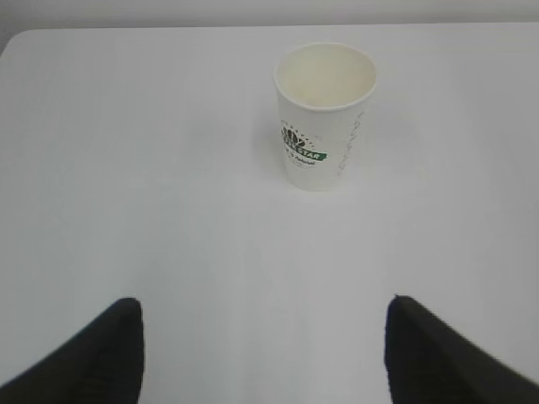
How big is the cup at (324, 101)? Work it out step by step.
True size ≈ 13.2 cm
Endpoints: (324, 43), (324, 190)
Apparent size = 190 - 43 = 147 px
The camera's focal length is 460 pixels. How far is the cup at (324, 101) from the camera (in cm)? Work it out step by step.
Depth = focal length · true size / apparent size = 460 · 13.2 / 147 = 41.3 cm
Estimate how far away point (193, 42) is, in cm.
60.2
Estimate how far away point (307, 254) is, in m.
0.400
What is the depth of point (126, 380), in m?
0.101
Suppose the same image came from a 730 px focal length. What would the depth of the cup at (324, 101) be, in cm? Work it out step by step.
Depth = focal length · true size / apparent size = 730 · 13.2 / 147 = 65.6 cm
